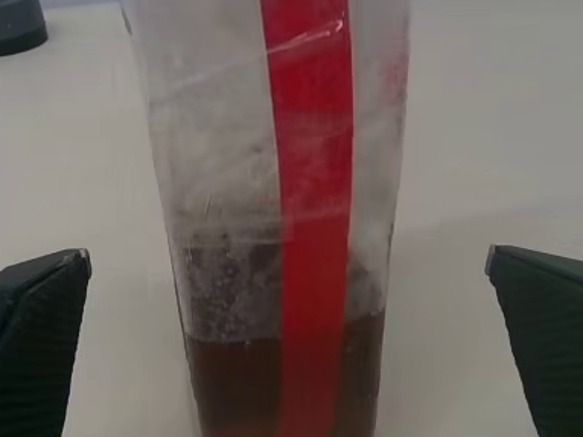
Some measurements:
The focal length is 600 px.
(1) In this picture, how far from the camera is the drink at pixel (283, 405)?
(1) 7.4 cm
(2) 14.2 cm
Solution: (2) 14.2 cm
(2) What depth does the camera see the surface at (268, 95) at?
(1) 15.8 cm
(2) 10.4 cm
Solution: (2) 10.4 cm
(3) The surface at (245, 23) is how far from the camera?
(1) 5.1 cm
(2) 9.8 cm
Solution: (2) 9.8 cm
(4) Between the drink at pixel (283, 405) and the surface at (334, 23), what's the distance?
(1) 18.9 cm
(2) 8.7 cm
Solution: (2) 8.7 cm
